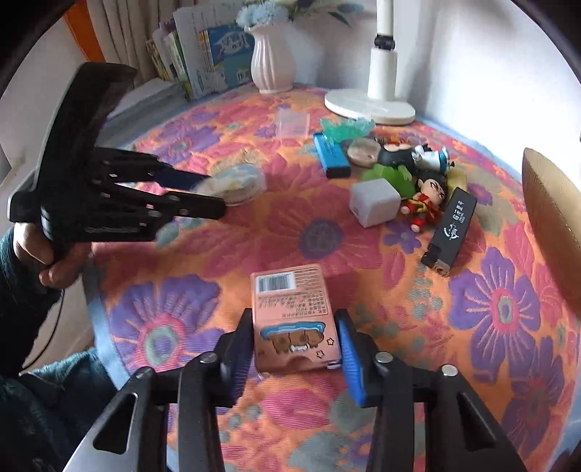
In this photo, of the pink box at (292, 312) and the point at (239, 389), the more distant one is the pink box at (292, 312).
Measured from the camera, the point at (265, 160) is 22.0 centimeters away.
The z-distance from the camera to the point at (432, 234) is 15.6 centimeters.
